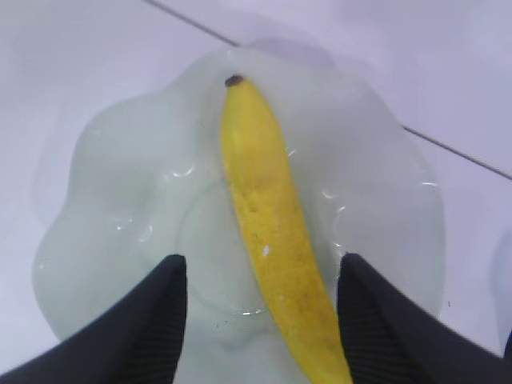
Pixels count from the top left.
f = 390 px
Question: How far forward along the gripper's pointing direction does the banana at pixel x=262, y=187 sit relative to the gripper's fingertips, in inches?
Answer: 3.8 inches

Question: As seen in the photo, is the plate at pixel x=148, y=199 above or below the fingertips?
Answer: Above

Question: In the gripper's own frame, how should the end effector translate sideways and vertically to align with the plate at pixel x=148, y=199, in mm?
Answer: 67 millimetres left, then 23 millimetres down

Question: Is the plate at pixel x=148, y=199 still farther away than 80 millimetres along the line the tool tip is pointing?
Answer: Yep

